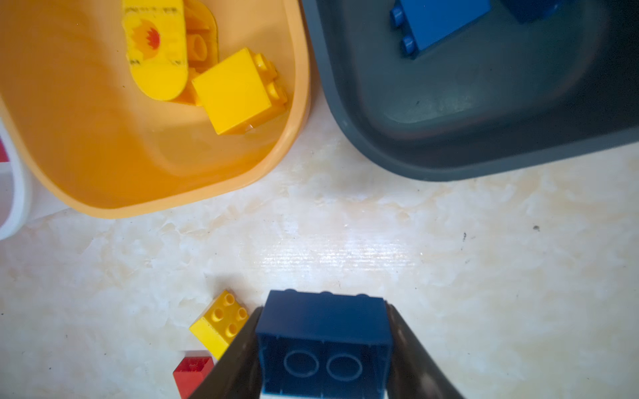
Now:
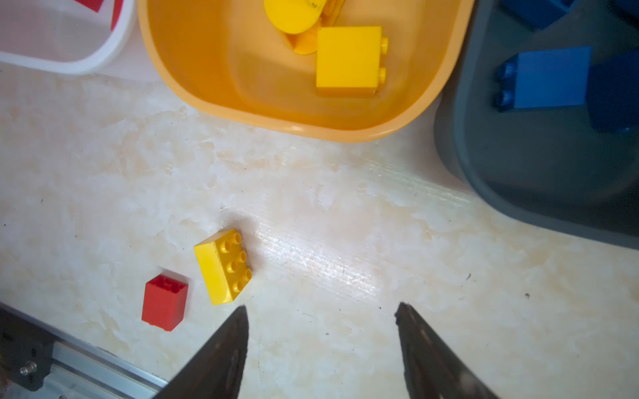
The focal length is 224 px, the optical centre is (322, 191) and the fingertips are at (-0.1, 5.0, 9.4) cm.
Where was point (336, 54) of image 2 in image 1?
[219, 96]
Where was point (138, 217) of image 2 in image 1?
[144, 315]
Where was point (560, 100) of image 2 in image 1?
[464, 17]
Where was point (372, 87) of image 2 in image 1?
[270, 107]
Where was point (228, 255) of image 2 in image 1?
[223, 322]
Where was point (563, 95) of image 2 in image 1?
[465, 10]
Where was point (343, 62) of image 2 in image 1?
[230, 99]
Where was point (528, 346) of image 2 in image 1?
[562, 279]
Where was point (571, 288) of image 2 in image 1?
[582, 199]
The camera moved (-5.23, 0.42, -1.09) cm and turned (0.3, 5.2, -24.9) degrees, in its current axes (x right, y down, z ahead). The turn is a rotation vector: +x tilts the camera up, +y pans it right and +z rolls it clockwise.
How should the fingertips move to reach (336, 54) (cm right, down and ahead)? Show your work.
Match in image 1: (219, 96)
Lens distortion: small
Without the rotation = (219, 96) rotated by (-0.3, -5.2, 24.9) degrees = (246, 54)
Parallax in x = 246 - 336 = -90 px
Pixels from centre = 246 - 322 = -76 px
Depth = (focal length · move right - pixels from centre · move ahead) / parallax = (224 · (-5.23) - (-76) · (-1.09)) / (-90) = (-1171.52 - 82.84) / (-90) = -1254.36 / (-90) = 13.9 cm
Right of the camera ≈ 0.9 cm
Down from the camera ≈ -7.9 cm
From the fingertips = (right, down, depth) - fingertips = (0.9, -7.9, 13.9) - (-0.1, 5.0, 9.4) = (1.0, -12.9, 4.5) cm
Between the fingers? no
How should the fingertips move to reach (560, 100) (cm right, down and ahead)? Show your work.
Match in image 1: (464, 17)
Lens distortion: small
Without the rotation = (464, 17) rotated by (-0.3, -5.2, 24.9) degrees = (492, 96)
Parallax in x = 492 - 560 = -68 px
Pixels from centre = 492 - 322 = 170 px
Depth = (focal length · move right - pixels from centre · move ahead) / parallax = (224 · (-5.23) - 170 · (-1.09)) / (-68) = (-1171.52 - (-185.3)) / (-68) = -986.22 / (-68) = 14.5 cm
Right of the camera ≈ 15.4 cm
Down from the camera ≈ -5.5 cm
From the fingertips = (right, down, depth) - fingertips = (15.4, -5.5, 14.5) - (-0.1, 5.0, 9.4) = (15.5, -10.5, 5.1) cm
Between the fingers? no
